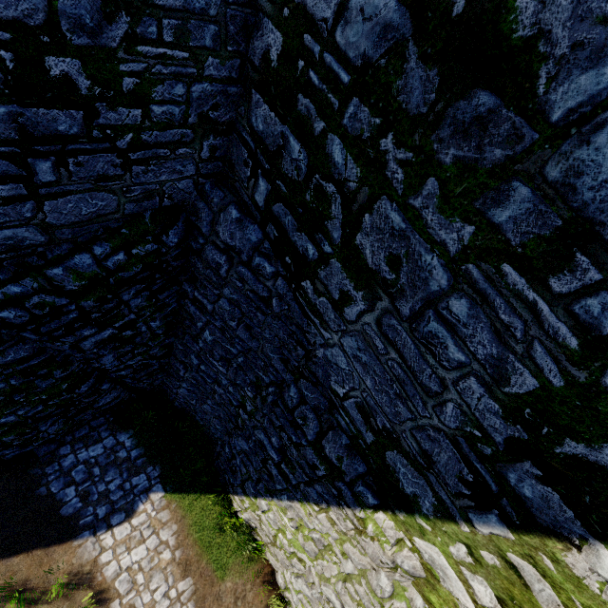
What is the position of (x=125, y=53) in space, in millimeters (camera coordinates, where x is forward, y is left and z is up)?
(3000, 1758, 2470)

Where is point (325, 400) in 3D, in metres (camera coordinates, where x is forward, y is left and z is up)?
(5.15, -0.36, -1.63)

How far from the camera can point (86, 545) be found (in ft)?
23.8

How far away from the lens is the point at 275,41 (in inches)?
129

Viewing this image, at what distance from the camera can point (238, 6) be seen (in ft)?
10.5

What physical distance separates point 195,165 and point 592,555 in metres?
6.27

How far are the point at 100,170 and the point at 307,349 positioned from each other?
12.4 feet

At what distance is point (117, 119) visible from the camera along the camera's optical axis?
3465mm

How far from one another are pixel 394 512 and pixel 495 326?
380cm

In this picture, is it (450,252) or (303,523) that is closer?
(450,252)

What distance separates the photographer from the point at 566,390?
2.32 metres

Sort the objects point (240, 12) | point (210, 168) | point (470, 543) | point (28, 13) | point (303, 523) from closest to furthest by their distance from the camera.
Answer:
point (28, 13) → point (240, 12) → point (470, 543) → point (210, 168) → point (303, 523)

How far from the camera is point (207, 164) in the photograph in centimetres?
475

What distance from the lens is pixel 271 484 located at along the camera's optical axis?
698 cm

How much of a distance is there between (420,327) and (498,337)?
2.38 feet

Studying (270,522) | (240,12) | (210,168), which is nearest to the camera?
(240,12)

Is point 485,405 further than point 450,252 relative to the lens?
Yes

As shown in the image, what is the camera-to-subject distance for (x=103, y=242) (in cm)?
467

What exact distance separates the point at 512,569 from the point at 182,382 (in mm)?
7243

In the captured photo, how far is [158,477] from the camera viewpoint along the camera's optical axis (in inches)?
329

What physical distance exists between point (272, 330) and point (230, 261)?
4.54 ft

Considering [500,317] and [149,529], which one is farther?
[149,529]

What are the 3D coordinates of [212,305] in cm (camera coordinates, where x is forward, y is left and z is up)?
(611, 184, -3)
